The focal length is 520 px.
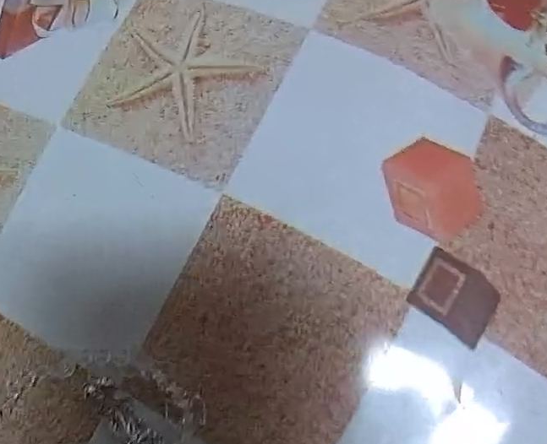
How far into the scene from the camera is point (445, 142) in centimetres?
15.8

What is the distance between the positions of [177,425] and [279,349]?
3.7cm

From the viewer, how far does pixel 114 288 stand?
5.96 inches

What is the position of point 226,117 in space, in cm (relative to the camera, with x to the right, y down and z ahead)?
(-1.4, -3.3, 16.4)

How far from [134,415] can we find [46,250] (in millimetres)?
61

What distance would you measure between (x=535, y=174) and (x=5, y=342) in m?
0.181

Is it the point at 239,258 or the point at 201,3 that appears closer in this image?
the point at 239,258

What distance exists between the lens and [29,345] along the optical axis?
0.486 feet

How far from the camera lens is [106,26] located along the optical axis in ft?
0.583

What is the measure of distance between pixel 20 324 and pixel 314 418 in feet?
0.319

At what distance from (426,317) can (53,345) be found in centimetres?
11.4

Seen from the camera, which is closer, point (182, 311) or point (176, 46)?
point (182, 311)

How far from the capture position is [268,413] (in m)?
0.140

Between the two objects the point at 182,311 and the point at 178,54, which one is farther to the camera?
the point at 178,54

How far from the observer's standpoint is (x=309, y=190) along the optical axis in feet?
0.511

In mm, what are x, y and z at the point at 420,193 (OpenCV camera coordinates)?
(45, -10, 154)

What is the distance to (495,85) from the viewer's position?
6.42 inches

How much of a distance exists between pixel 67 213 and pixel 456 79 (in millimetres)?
136

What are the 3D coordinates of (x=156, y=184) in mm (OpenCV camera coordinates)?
(-36, -12, 159)

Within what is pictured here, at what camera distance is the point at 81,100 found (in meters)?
0.170

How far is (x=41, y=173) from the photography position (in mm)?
164
